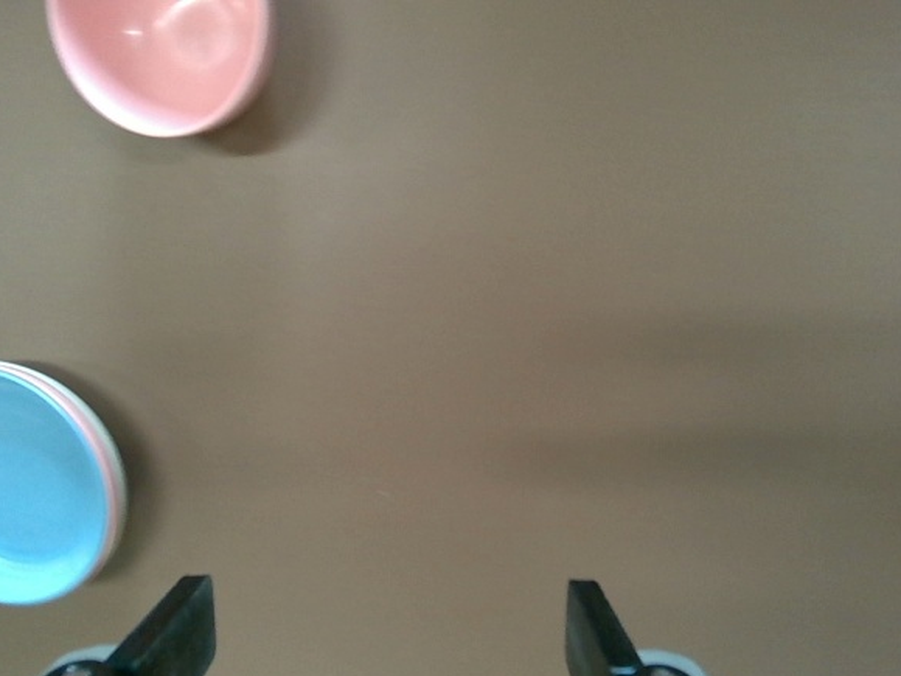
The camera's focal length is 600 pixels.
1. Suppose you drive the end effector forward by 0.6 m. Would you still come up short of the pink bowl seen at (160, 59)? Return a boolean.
false
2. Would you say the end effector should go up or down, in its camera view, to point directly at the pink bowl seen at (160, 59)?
Seen from the hand camera, aiming at the pink bowl seen at (160, 59) calls for a shift up.
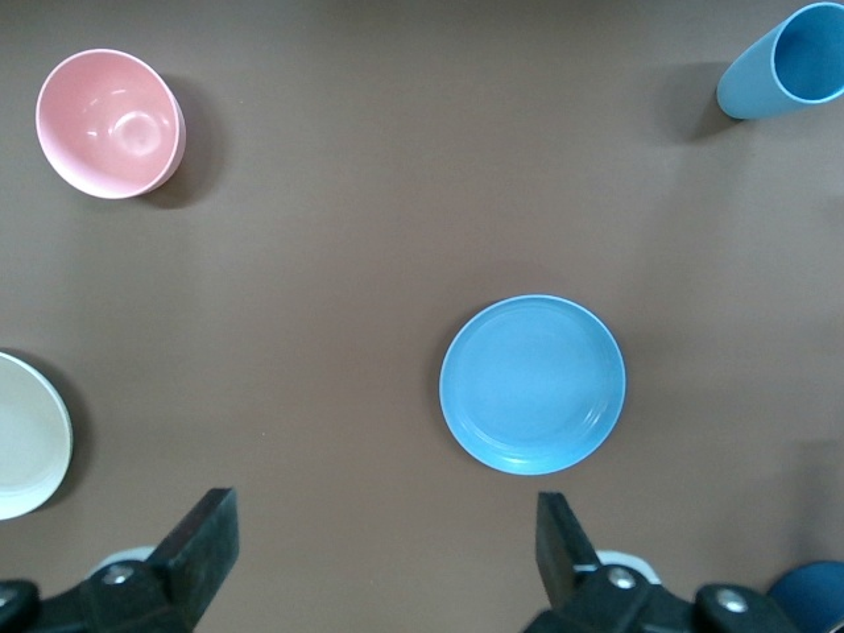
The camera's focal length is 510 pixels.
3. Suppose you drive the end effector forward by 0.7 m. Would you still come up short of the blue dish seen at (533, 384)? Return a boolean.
false
